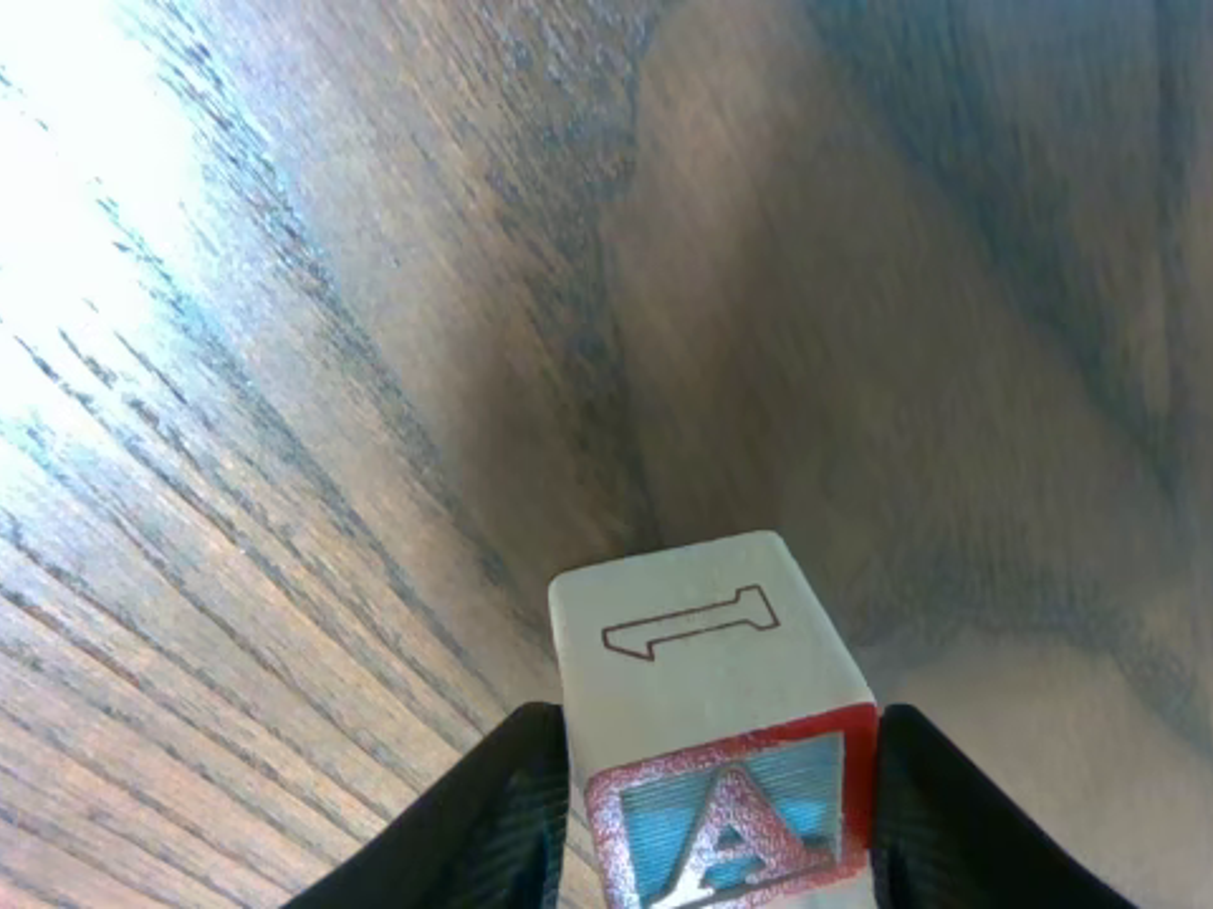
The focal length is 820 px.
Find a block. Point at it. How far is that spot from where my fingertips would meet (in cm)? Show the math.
Where the fingertips would meet: at (702, 745), depth: about 9.5 cm
Block: at (718, 698), depth: about 8.1 cm
Ahead = object depth - fingertip depth = 8.1 - 9.5 = -1.4 cm
Right of the fingertips: about 0.2 cm
Down from the fingertips: about -1.0 cm
Total distance = sqrt(ahead^2 + right^2 + down^2) = sqrt((-1.4)^2 + 0.2^2 + (-1.0)^2) = 1.7 cm
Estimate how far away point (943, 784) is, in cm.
7.3
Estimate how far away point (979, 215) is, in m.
0.09
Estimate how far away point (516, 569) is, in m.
0.10
